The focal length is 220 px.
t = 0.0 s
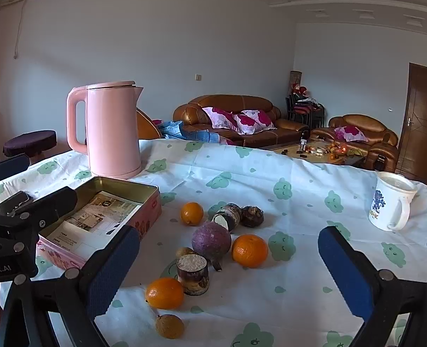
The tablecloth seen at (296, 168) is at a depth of 19.1 in.
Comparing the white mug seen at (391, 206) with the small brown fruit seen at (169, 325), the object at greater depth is the white mug.
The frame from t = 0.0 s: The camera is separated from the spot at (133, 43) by 85.9 in.
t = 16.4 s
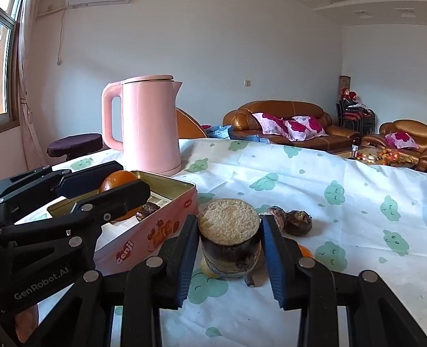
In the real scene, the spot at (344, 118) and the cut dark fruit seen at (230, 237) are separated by 166.9 in, point to point.
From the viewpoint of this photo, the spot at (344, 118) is 134.2 in away.
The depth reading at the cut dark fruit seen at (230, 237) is 4.2 in.
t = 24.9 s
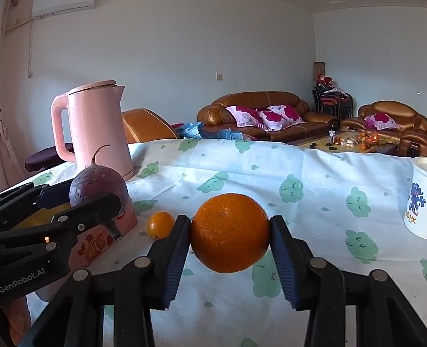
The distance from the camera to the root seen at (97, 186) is 5.7 in.
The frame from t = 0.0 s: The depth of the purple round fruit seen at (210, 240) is 10.0 in.
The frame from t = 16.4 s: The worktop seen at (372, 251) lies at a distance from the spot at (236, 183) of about 11.7 in.
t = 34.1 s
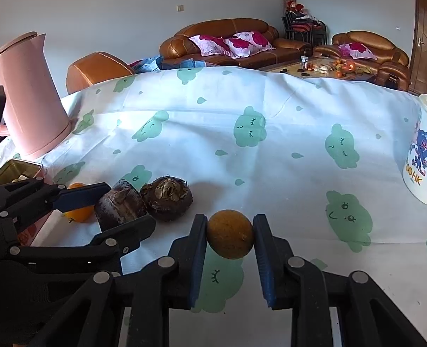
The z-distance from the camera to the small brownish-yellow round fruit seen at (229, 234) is 4.1 in.
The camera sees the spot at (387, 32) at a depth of 82.6 in.
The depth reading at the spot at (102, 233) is 4.7 in.
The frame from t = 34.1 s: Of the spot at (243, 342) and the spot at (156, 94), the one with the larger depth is the spot at (156, 94).
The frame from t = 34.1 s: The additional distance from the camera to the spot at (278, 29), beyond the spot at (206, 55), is 52.6 in.
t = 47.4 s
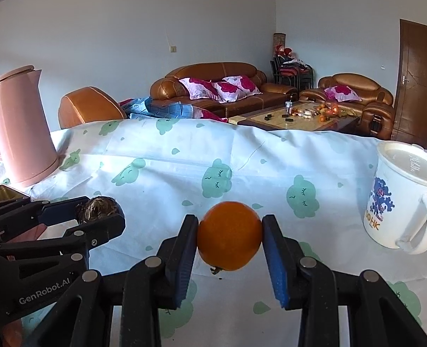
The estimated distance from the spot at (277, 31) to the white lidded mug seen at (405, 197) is 190.6 in.
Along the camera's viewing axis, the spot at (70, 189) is 11.7 in out.
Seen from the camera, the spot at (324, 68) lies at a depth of 132.4 in.
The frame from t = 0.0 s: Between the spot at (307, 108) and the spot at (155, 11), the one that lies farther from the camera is the spot at (307, 108).
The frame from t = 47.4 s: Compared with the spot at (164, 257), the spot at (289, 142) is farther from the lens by 8.5 in.
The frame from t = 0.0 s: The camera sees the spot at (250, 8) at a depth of 117.9 in.
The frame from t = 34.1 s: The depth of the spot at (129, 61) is 86.3 in.
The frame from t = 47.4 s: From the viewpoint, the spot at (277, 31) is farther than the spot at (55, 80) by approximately 78.5 in.
